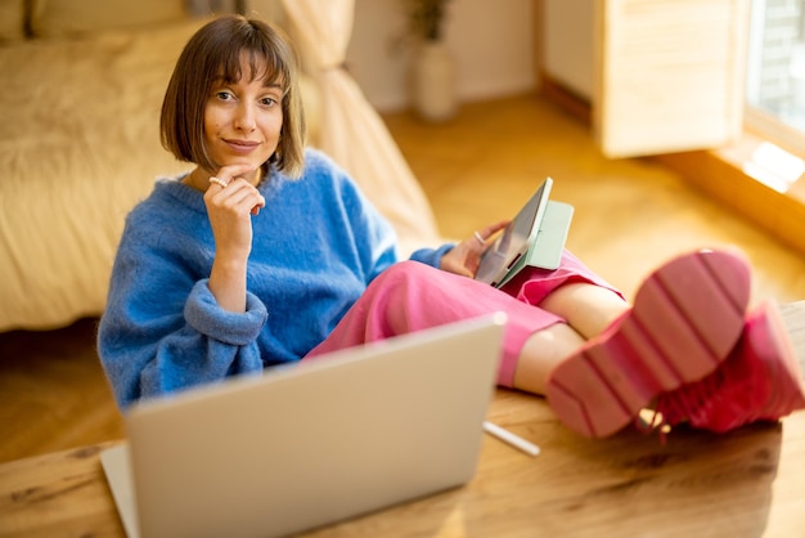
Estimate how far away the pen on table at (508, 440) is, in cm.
108.9
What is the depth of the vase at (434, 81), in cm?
365.0
